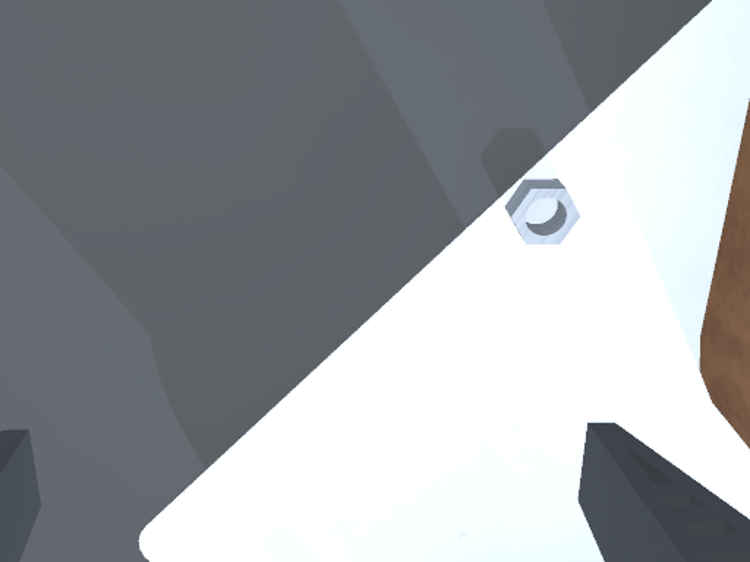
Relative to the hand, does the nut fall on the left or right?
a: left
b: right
b
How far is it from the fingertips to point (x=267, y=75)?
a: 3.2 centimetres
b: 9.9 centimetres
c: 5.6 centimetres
b
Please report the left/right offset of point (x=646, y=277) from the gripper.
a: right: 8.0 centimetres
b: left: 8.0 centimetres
a
